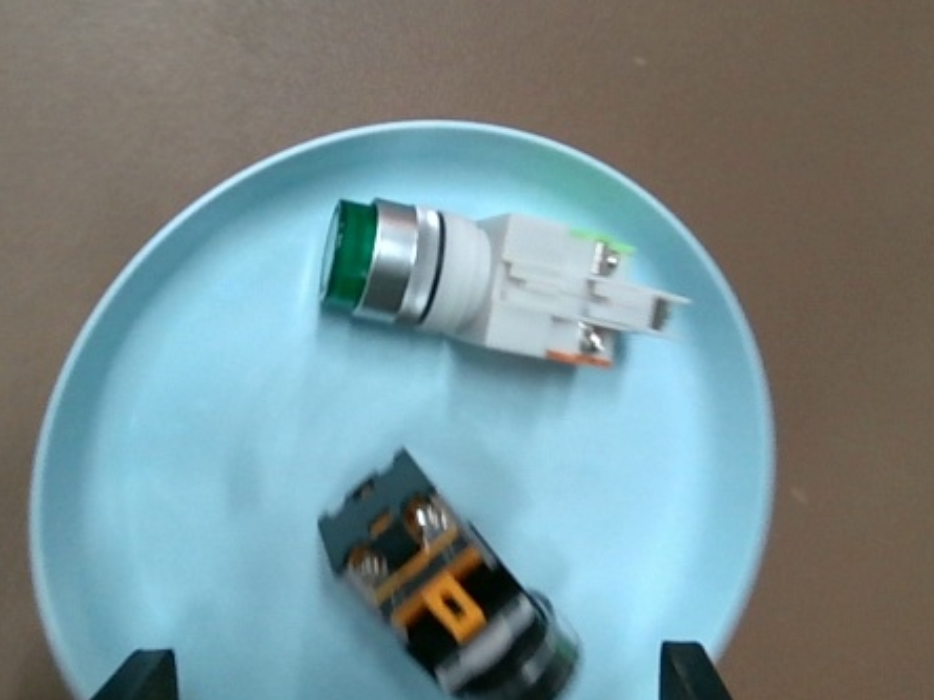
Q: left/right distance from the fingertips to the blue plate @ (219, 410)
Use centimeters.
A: Left: 5.0cm
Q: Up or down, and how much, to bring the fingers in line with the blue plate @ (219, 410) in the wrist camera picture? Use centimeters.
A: Up: 4.7cm
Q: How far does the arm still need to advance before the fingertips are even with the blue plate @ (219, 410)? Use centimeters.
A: Around 3.2cm
